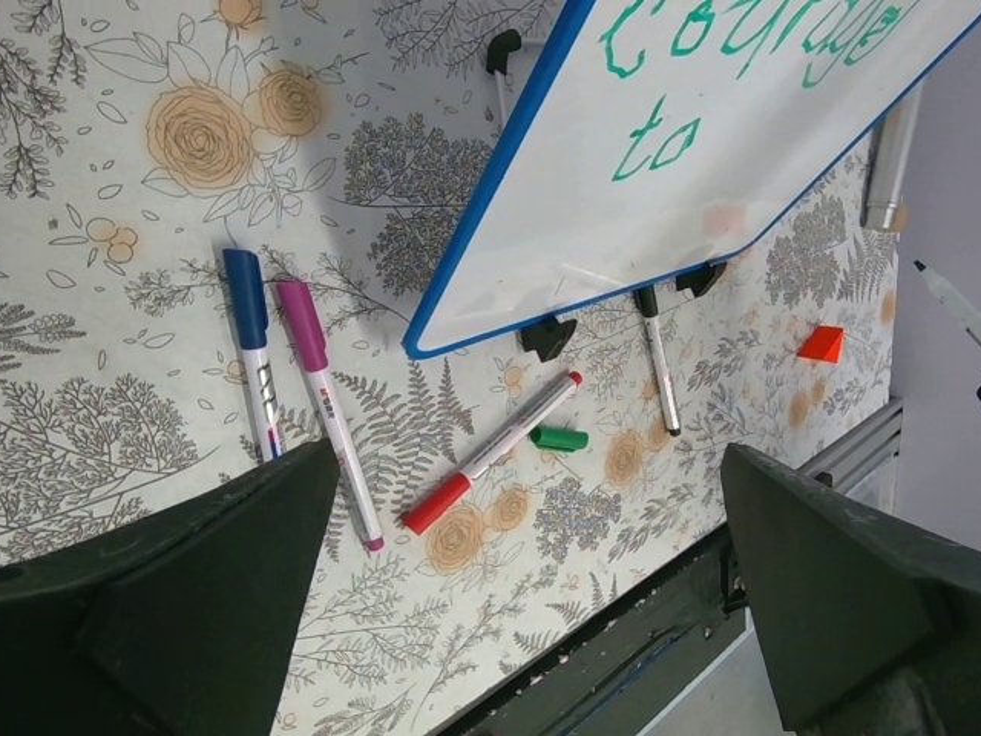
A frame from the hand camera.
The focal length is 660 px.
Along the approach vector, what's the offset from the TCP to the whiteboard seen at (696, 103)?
16.2 cm
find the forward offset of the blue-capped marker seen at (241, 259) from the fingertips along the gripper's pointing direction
12.4 cm
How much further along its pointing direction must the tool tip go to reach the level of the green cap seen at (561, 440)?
15.1 cm
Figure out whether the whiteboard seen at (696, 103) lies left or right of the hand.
right
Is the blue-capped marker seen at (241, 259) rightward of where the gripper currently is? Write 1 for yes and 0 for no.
0
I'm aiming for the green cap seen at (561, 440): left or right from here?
right
